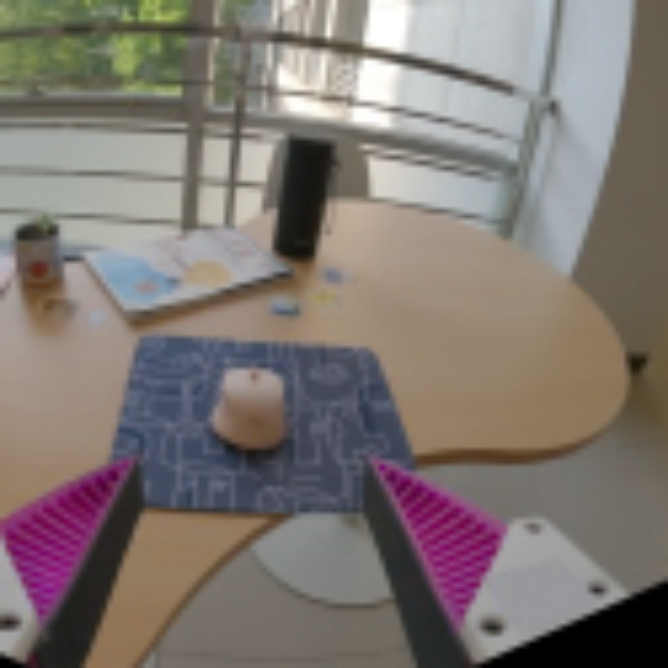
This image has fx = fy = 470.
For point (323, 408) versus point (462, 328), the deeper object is point (462, 328).
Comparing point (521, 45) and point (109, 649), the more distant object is point (521, 45).
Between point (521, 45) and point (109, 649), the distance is 103.5 in.
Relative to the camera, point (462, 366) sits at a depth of 25.1 in.
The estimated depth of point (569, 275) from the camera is 70.4 in.
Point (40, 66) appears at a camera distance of 56.4 in.
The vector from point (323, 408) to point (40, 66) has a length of 75.6 in.
